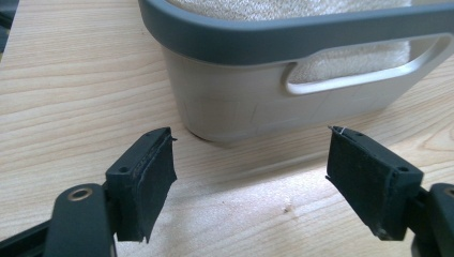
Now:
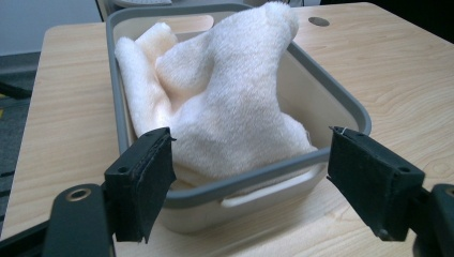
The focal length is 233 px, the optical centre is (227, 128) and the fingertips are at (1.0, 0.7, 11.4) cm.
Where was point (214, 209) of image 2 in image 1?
[271, 98]
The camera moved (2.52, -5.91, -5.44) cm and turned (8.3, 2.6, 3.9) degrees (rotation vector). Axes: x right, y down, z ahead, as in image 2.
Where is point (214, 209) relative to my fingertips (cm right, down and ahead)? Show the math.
Same point in image 1: (271, 98)
Lens distortion: small
With the camera's turn undone = (271, 98) rotated by (-8.3, -2.6, -3.9) degrees = (259, 129)
Disparity in y = 129 - 209 = -80 px
Pixels from centre = 129 - 128 = 1 px
Depth = (focal length * move down - pixels from centre * move ahead) / disparity = (233 * (-5.91) - 1 * (-5.44)) / (-80) = (-1377.03 - (-5.44)) / (-80) = -1371.59 / (-80) = 17.1 cm
Right of the camera = (x - centre x) * depth / focal length = (214 - 227) * 17.1 / 233 = -1.0 cm
Down from the camera = (y - centre y) * depth / focal length = (209 - 128) * 17.1 / 233 = 5.9 cm
From the fingertips = (right, down, depth) - fingertips = (-1.0, 5.9, 17.1) - (1.0, 0.7, 11.4) = (-2.0, 5.2, 5.7) cm
If I closed now, would that point be between the fingertips? no
